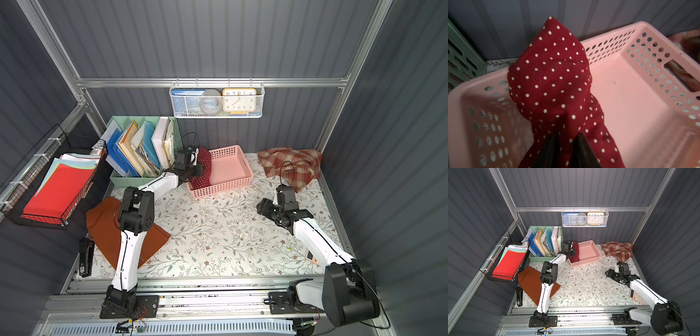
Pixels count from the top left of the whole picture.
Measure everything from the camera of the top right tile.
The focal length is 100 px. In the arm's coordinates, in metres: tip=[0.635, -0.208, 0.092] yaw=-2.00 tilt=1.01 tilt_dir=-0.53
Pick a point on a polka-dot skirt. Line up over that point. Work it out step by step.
Polka-dot skirt: at (553, 82)
Spot straight below the gripper: (557, 140)
Gap right in the image ≈ -0.015 m
Gap up in the image ≈ 0.043 m
Image right, in the arm's axes = (cos(yaw), sin(yaw)) = (cos(-2.00), sin(-2.00)) = (-0.416, -0.909)
Image up, in the arm's axes = (-sin(yaw), cos(yaw)) = (0.909, -0.416)
Move = gap right · image right + gap up · image up = -0.015 · (-0.416, -0.909) + 0.043 · (0.909, -0.416) = (0.045, -0.004) m
Target = tip + move = (0.635, -0.208) + (0.045, -0.004) = (0.680, -0.212) m
Distance to move = √(0.045² + (-0.004)²) = 0.045 m
Lined up before the move (within 0.02 m)? 0.045 ≥ 0.02, so no
